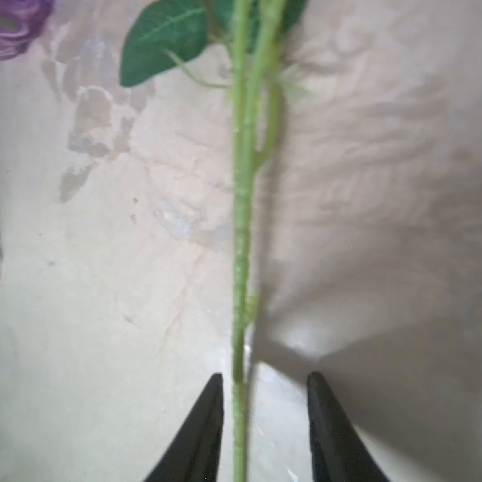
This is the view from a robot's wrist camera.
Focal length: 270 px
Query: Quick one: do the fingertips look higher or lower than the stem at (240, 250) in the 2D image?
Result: The fingertips are lower in the 2D image.
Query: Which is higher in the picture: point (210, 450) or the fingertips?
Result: The fingertips are higher in the picture.
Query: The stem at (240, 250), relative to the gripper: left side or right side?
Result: Should be left.
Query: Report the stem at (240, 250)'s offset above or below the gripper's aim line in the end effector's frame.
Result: Move 38 mm up.
